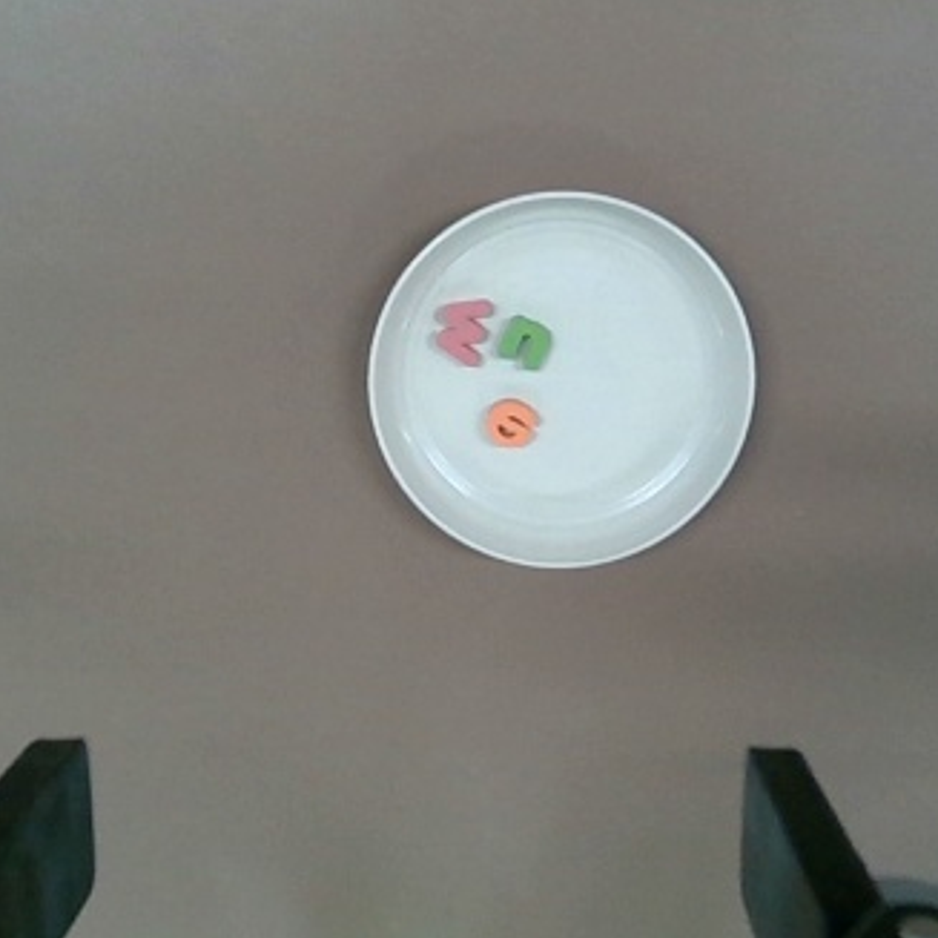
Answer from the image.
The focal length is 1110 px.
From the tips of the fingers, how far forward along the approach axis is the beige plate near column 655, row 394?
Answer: 43.1 centimeters
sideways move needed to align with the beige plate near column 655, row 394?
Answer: right 9.7 centimeters
